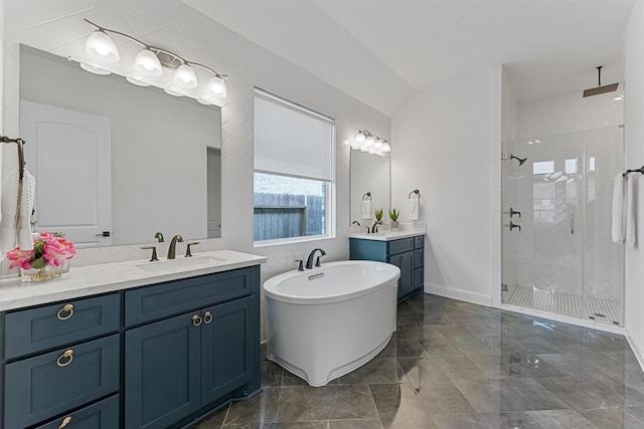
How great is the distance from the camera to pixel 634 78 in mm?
2475

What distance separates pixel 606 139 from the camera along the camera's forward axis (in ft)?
10.5

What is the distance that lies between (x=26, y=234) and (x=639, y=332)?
4.02 m

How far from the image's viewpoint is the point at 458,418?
65.9 inches

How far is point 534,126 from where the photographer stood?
15.1 ft

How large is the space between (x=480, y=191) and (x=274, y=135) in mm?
2579

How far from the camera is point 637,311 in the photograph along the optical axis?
7.95 feet

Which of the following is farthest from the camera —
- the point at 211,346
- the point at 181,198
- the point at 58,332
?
the point at 181,198

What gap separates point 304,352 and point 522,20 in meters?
3.37

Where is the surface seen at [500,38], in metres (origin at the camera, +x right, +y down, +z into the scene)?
(1.78, -1.75, 2.94)

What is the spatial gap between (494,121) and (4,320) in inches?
168

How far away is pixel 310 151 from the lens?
323 centimetres

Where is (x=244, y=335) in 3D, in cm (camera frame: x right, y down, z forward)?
(-48, 74, 180)

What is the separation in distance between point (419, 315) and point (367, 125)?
2447 mm

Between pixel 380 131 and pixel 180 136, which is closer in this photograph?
pixel 180 136

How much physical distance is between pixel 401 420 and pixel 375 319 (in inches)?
29.6

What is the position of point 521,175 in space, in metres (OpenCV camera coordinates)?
(2.54, -0.50, 3.75)

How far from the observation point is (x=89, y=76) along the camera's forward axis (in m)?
1.71

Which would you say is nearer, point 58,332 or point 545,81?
point 58,332

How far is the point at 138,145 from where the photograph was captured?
1.91 meters

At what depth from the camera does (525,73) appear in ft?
12.1

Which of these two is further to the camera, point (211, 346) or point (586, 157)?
point (586, 157)

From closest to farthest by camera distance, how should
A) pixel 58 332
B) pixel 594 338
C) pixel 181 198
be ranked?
pixel 58 332 < pixel 181 198 < pixel 594 338
